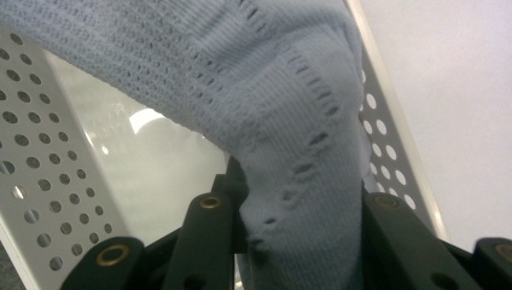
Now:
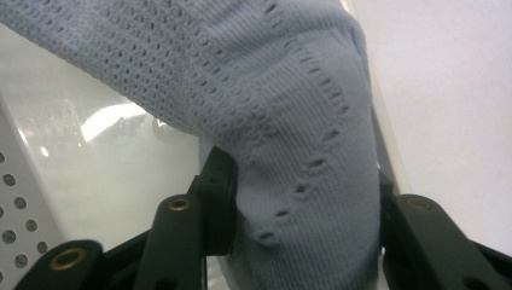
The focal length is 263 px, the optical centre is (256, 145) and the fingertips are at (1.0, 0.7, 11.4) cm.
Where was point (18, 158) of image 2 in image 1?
[86, 156]
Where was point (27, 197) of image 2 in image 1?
[95, 190]
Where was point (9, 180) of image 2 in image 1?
[81, 174]
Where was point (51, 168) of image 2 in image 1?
[111, 166]
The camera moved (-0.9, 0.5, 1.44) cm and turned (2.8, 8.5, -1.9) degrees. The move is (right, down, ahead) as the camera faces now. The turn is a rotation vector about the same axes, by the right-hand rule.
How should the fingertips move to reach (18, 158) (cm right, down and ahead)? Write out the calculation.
In image 1: (86, 156)
Lens distortion: small
Without the rotation = (86, 156) rotated by (-2.8, -8.5, 1.9) degrees = (23, 164)
Shift in y = 164 - 158 = 6 px, too small to triangulate
Estimated depth ≈ 16.6 cm
Right of the camera ≈ -15.2 cm
Down from the camera ≈ 0.9 cm
From the fingertips = (right, down, depth) - fingertips = (-15.2, 0.9, 16.6) - (1.0, 0.7, 11.4) = (-16.2, 0.2, 5.2) cm
Is that point where the fingertips would close? no
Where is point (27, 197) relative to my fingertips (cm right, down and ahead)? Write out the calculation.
In image 1: (95, 190)
Lens distortion: small
Without the rotation = (95, 190) rotated by (-2.8, -8.5, 1.9) degrees = (32, 203)
Shift in y = 203 - 197 = 6 px, too small to triangulate
Estimated depth ≈ 16.1 cm
Right of the camera ≈ -14.2 cm
Down from the camera ≈ 3.2 cm
From the fingertips = (right, down, depth) - fingertips = (-14.2, 3.2, 16.1) - (1.0, 0.7, 11.4) = (-15.2, 2.5, 4.7) cm
Is that point where the fingertips would close? no
